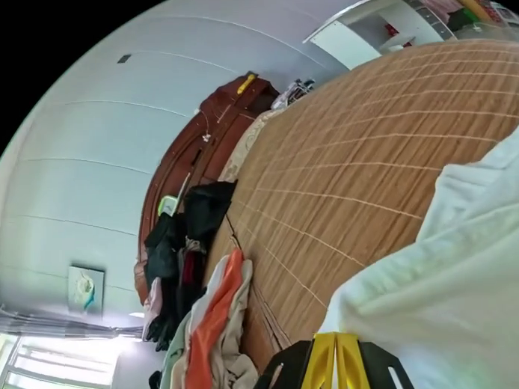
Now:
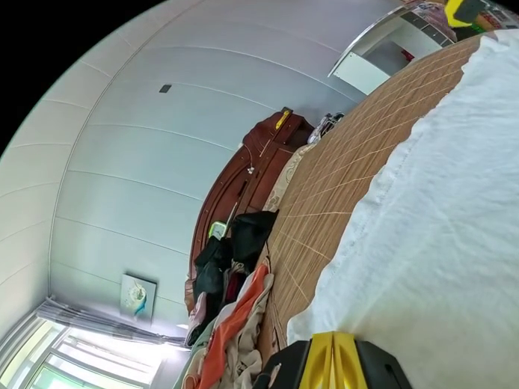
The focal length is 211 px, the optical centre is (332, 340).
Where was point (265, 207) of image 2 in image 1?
[221, 177]
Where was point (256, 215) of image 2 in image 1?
[213, 187]
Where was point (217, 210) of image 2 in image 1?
[167, 183]
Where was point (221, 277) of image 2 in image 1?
[175, 258]
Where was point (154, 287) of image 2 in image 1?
[102, 276]
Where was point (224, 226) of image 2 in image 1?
[175, 200]
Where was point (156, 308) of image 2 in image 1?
[106, 299]
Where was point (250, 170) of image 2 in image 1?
[205, 137]
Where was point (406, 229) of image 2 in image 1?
[505, 276]
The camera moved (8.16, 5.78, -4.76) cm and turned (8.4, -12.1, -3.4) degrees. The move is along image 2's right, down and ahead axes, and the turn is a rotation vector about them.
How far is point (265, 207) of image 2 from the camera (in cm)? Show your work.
Match in image 1: (221, 177)
Lens distortion: too large to triangulate
Depth by eye: about 144.2 cm
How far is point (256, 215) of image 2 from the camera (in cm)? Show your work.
Match in image 1: (213, 187)
Lens distortion: too large to triangulate
Depth by eye: about 126.3 cm
